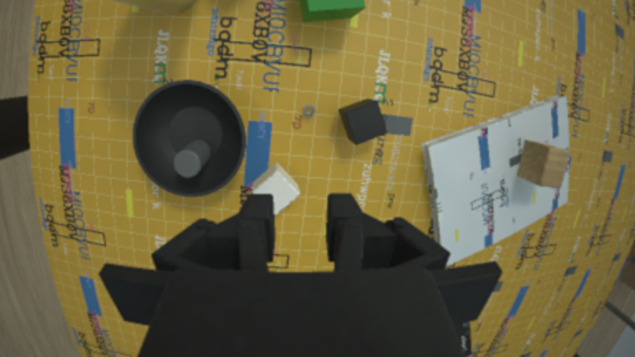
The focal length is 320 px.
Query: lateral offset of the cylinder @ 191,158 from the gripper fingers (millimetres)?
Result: 76mm left.
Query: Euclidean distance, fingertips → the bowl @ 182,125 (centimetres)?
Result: 16.7cm.
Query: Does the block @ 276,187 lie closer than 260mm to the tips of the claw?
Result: Yes.
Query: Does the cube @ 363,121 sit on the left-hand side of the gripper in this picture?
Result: No.
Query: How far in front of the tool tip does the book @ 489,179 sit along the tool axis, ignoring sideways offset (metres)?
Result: 0.138m.
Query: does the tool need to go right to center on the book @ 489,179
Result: Yes.
